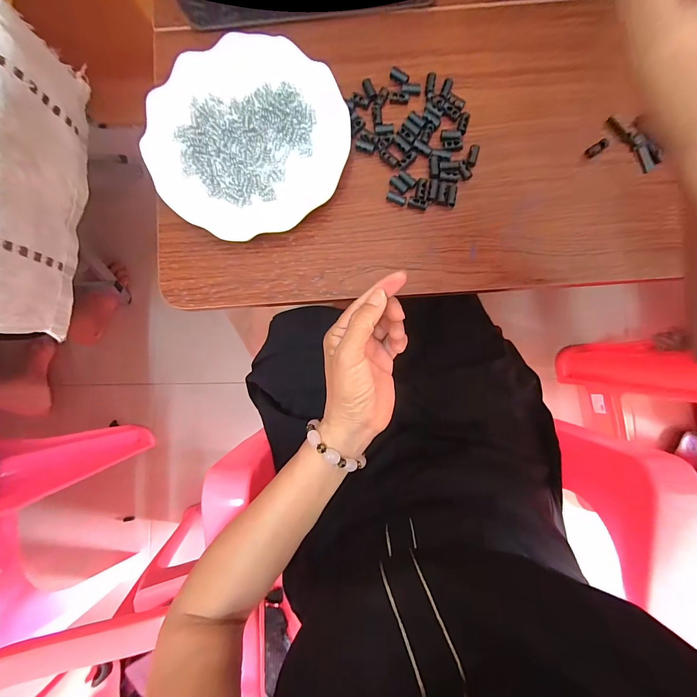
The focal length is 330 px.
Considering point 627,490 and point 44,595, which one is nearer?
point 627,490

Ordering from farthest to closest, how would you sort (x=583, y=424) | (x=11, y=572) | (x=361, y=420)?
(x=583, y=424), (x=11, y=572), (x=361, y=420)

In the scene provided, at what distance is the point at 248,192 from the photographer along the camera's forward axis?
316mm

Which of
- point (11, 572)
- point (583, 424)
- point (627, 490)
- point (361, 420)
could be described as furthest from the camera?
point (583, 424)

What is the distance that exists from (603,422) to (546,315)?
0.258 m

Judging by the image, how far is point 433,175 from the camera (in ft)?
1.036

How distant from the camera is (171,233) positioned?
323 mm

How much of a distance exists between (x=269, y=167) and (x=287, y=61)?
0.096m

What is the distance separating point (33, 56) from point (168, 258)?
357mm

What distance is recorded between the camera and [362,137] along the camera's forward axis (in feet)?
1.056

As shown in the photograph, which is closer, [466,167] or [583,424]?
[466,167]

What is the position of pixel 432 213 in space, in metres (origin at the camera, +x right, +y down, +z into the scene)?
(0.082, -0.132, 0.324)

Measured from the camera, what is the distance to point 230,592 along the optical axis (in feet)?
0.878

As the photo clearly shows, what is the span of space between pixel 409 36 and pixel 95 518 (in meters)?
1.131

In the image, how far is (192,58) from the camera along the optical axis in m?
0.309

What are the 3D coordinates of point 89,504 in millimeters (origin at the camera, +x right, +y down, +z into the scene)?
(-633, 383, 812)

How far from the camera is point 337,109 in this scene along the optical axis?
0.307 m

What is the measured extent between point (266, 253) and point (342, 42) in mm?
233

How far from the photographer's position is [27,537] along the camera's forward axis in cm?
70.5

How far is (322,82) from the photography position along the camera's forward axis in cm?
30.8

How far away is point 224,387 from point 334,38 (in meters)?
0.717

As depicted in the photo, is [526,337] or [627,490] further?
[526,337]

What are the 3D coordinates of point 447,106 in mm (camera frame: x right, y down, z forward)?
(96, -233, 320)
